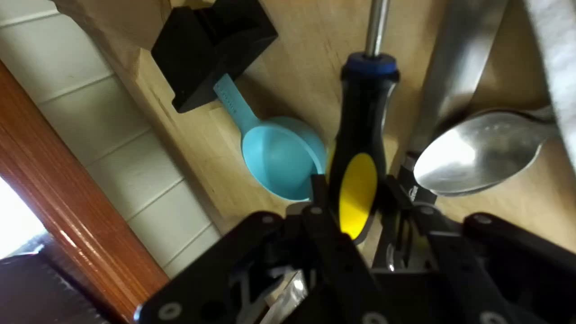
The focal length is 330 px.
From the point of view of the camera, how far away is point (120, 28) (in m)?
0.32

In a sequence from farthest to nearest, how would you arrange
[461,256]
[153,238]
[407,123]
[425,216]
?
[153,238], [407,123], [425,216], [461,256]

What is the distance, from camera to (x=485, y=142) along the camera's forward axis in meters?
0.17

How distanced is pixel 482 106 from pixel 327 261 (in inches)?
5.50

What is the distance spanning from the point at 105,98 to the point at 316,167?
1.067 feet

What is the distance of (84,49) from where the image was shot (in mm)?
409

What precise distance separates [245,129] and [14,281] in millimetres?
265

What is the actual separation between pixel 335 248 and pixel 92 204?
20.7 centimetres

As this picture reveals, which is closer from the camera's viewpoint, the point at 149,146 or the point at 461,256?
the point at 461,256

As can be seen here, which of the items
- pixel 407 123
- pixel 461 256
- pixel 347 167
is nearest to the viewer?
pixel 461 256

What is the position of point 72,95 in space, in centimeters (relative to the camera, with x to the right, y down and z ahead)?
(-26.1, -8.1, 39.5)

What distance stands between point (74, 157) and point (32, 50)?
0.23 meters

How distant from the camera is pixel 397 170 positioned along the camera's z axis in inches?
8.98

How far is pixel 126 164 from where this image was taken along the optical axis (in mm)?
432

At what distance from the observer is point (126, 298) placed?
0.26 meters

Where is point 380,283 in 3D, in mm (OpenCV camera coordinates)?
(24, 33, 90)

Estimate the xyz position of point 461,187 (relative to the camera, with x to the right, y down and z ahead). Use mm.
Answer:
(96, 13, 185)

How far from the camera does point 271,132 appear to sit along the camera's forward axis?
0.805 feet

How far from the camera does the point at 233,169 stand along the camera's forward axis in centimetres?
34.8

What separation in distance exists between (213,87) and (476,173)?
18.4 cm

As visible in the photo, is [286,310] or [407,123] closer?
[407,123]

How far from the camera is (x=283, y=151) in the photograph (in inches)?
10.23

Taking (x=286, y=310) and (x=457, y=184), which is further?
(x=286, y=310)
